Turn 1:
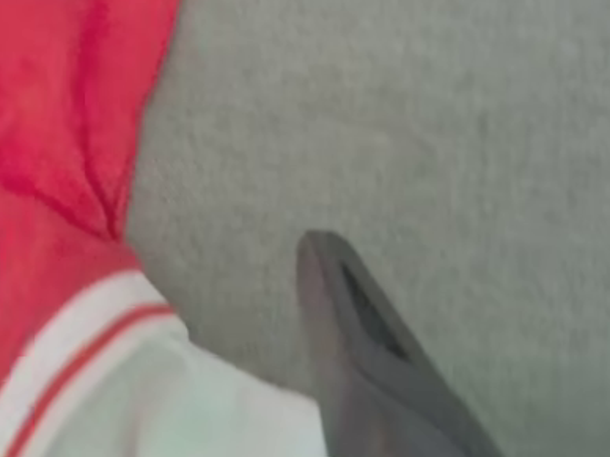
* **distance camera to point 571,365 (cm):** 19.0
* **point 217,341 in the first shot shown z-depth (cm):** 18.7
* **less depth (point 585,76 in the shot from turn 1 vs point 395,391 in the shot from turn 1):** point 395,391 in the shot from turn 1
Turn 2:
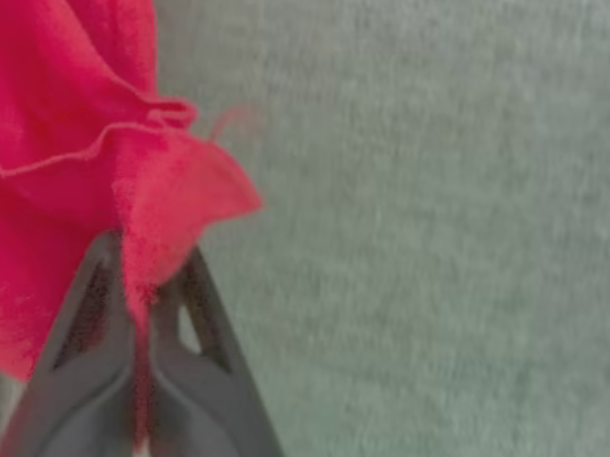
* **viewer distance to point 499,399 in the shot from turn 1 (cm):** 18.7
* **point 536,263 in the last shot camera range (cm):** 14.0
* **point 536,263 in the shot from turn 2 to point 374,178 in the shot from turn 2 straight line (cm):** 2.9
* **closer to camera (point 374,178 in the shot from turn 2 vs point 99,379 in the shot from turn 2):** point 99,379 in the shot from turn 2
